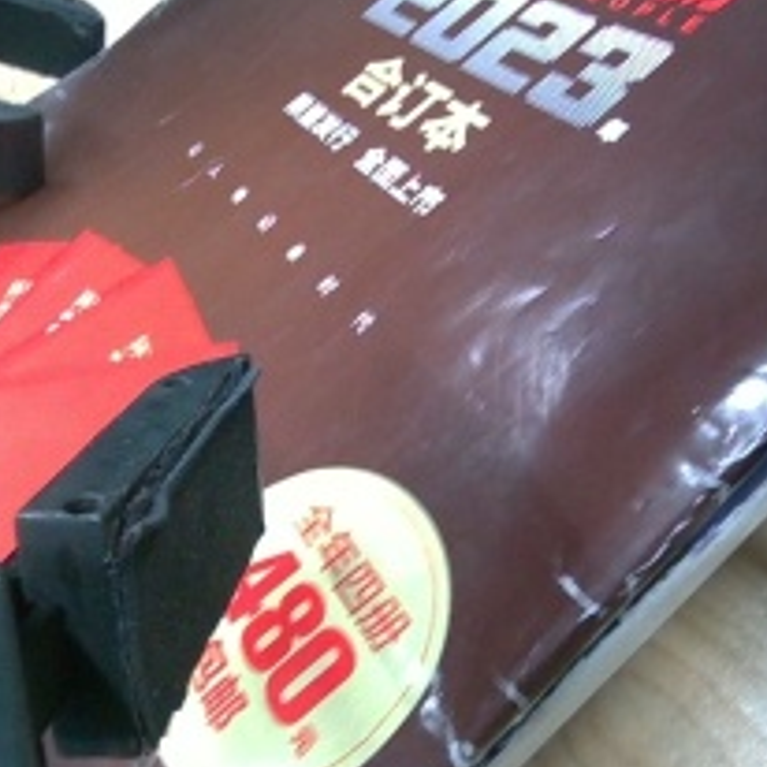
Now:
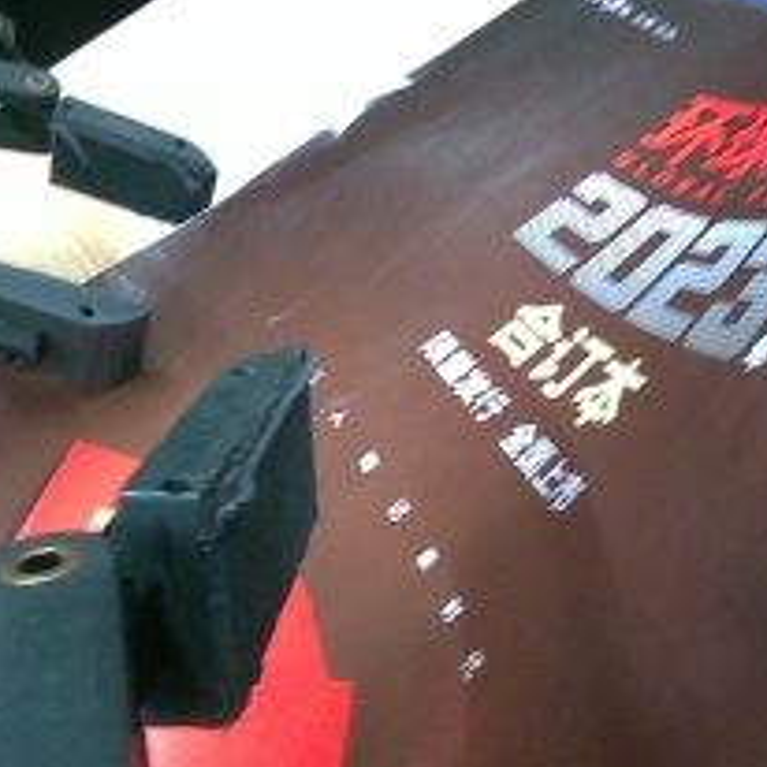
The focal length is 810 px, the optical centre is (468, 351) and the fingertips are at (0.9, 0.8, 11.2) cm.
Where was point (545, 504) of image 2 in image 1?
[406, 209]
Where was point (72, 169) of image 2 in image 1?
out of view
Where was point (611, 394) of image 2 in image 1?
[456, 127]
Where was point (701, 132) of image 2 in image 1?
out of view
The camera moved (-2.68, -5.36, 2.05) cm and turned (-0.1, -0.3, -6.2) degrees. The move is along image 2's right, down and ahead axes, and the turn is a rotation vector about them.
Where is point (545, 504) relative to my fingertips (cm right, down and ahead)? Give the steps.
In image 1: (406, 209)
Lens distortion: small
With the camera's turn undone = (406, 209) rotated by (0.1, 0.3, 6.2) degrees = (426, 202)
Disparity in y = 202 - 504 = -302 px
Pixels from centre = 202 - 351 = -149 px
Depth = (focal length * move down - pixels from centre * move ahead) / disparity = (810 * (-5.36) - (-149) * 2.05) / (-302) = (-4341.6 - (-305.45)) / (-302) = -4036.15 / (-302) = 13.4 cm
Right of the camera = (x - centre x) * depth / focal length = (545 - 468) * 13.4 / 810 = 1.3 cm
Down from the camera = (y - centre y) * depth / focal length = (504 - 351) * 13.4 / 810 = 2.5 cm
From the fingertips = (right, down, depth) - fingertips = (1.3, 2.5, 13.4) - (0.9, 0.8, 11.2) = (0.4, 1.7, 2.2) cm
Between the fingers? no
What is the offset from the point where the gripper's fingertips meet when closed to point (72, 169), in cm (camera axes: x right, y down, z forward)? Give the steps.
In image 1: out of view, so can't triangulate
Estimated depth: about 19.7 cm
Right of the camera = (x - centre x) * depth / focal length = (72 - 468) * 19.7 / 810 = -9.6 cm
Down from the camera = (y - centre y) * depth / focal length = (169 - 351) * 19.7 / 810 = -4.4 cm
From the fingertips = (right, down, depth) - fingertips = (-9.6, -4.4, 19.7) - (0.9, 0.8, 11.2) = (-10.5, -5.2, 8.5) cm
Between the fingers? no
